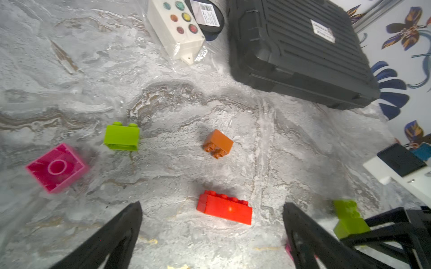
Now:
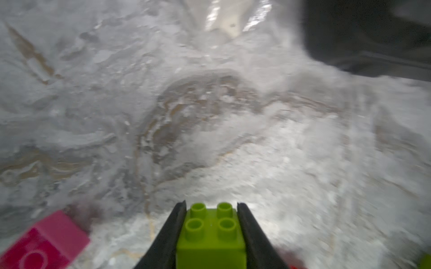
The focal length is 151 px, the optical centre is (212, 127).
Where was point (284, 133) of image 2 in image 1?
[220, 118]
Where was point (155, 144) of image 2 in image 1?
[139, 115]
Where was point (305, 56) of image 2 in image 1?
[231, 79]
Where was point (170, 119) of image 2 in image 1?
[149, 102]
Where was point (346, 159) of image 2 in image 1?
[258, 136]
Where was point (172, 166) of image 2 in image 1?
[149, 129]
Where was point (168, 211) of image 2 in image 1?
[145, 157]
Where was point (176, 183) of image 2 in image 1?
[151, 140]
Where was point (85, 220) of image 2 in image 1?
[86, 157]
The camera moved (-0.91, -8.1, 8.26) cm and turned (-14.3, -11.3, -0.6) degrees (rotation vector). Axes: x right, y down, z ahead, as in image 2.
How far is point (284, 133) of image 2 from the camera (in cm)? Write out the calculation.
Match in image 1: (220, 118)
Lens distortion: small
With the camera's turn undone = (220, 118) rotated by (14.3, 11.3, 0.6) degrees = (252, 78)
Parallax in y = 78 - 133 = -55 px
Pixels from centre = 78 - 127 = -49 px
Depth = (focal length × move down - pixels from centre × move ahead) / parallax = (151 × (-8.1) - (-49) × 8.26) / (-55) = (-1223.1 - (-404.74)) / (-55) = -818.36 / (-55) = 14.9 cm
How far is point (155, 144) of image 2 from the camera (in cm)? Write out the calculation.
Match in image 1: (139, 115)
Lens distortion: small
With the camera's turn undone = (139, 115) rotated by (14.3, 11.3, 0.6) degrees = (171, 77)
Parallax in y = 77 - 144 = -67 px
Pixels from centre = 77 - 127 = -50 px
Depth = (focal length × move down - pixels from centre × move ahead) / parallax = (151 × (-8.1) - (-50) × 8.26) / (-67) = (-1223.1 - (-413)) / (-67) = -810.1 / (-67) = 12.1 cm
